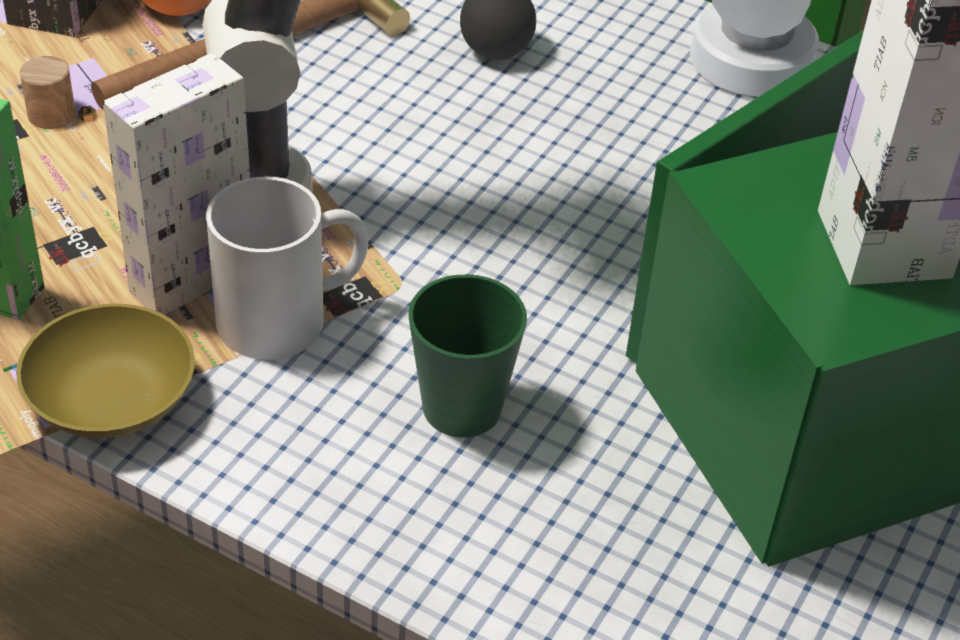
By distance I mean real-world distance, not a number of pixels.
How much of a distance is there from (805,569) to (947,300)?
0.206 metres

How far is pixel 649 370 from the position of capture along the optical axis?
3.862ft

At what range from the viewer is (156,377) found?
1167mm

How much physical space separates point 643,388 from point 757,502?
15.2 centimetres

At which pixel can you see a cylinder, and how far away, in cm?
(47, 92), 133.4 cm

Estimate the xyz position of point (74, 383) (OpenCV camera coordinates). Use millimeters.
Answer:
(-282, 44, 1160)

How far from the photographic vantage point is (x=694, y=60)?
145.7 cm

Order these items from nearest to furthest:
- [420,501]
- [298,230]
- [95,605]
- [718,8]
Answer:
[420,501] → [298,230] → [718,8] → [95,605]

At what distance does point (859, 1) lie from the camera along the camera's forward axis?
260.7 centimetres

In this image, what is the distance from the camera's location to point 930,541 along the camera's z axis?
1.105m

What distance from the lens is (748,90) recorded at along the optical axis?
1.431 m

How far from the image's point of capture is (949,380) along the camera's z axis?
3.327 ft

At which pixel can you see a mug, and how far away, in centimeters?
[278, 281], 113.9 centimeters

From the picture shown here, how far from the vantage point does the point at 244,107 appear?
3.771 ft

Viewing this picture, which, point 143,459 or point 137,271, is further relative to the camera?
point 137,271

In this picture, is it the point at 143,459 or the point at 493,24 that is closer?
the point at 143,459

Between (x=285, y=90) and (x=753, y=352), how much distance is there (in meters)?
0.398

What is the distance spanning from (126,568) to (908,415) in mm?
1259

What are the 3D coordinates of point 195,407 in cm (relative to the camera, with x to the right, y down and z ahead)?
(-19.7, 6.1, 115.6)
